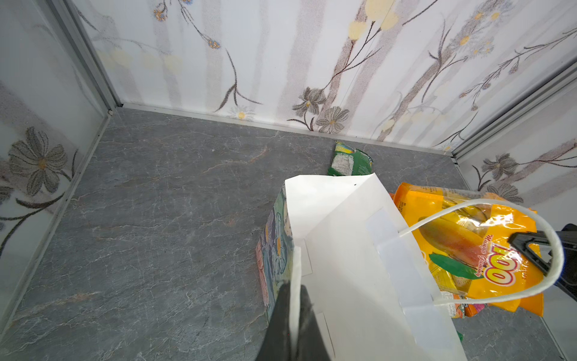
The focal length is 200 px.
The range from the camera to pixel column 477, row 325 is forty-nine centimetres.
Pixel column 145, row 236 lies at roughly thirty-seven centimetres from the camera.
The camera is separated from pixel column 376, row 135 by seventy-three centimetres.
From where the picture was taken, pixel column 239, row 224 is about forty-three centimetres away.
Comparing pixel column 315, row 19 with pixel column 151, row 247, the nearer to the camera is pixel column 151, row 247.
